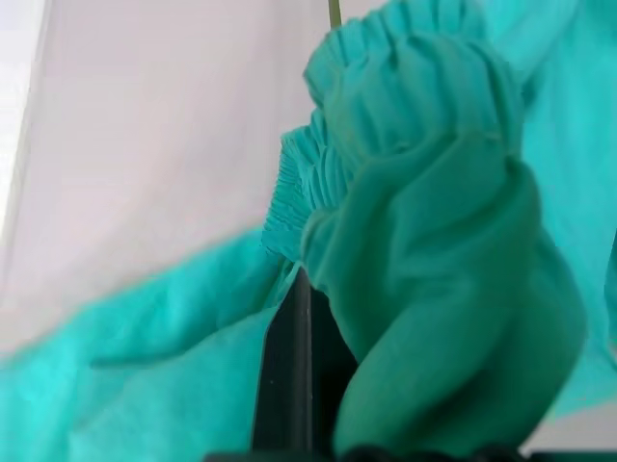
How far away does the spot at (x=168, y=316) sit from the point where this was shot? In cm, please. That's 15.2 cm.
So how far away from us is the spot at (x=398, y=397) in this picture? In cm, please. 6.6 cm, roughly.
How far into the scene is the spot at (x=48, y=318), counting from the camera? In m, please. Looks like 0.204 m.
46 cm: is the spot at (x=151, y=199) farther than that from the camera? No
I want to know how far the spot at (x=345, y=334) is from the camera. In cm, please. Its depth is about 7.0 cm.
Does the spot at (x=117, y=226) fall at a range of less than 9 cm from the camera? No
